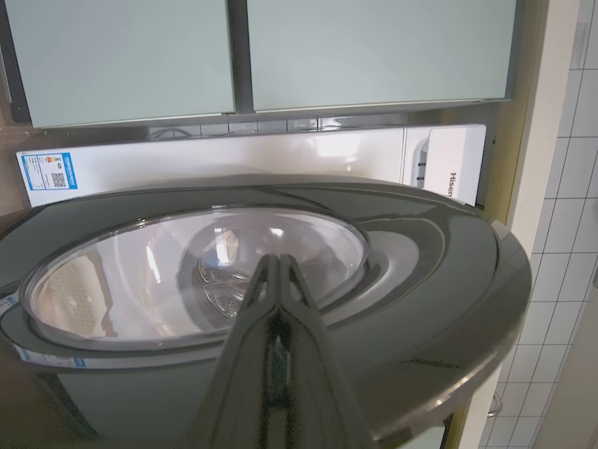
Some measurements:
> Depth of point column 526, row 217 from the viewer? I need it in mm. Answer in JSON.
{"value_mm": 479}
> Depth reading at point column 482, row 110? I need it in mm. Answer in JSON.
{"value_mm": 476}
> Estimate how far from the lens point column 365, row 123 is. I need it in mm. Answer in JSON.
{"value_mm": 470}
> I want the one farther from the camera, point column 417, row 49 or point column 233, row 147. Answer in JSON.
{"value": "point column 233, row 147"}
> Quick one: depth of point column 514, row 186? I need it in mm. Answer in JSON.
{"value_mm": 474}
> Distance of point column 132, row 86 from the lens? I need it in mm. Answer in JSON.
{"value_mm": 454}
> Measure how far point column 417, row 49 and point column 365, row 123 are from each other. I need it in mm. Answer in JSON.
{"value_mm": 116}
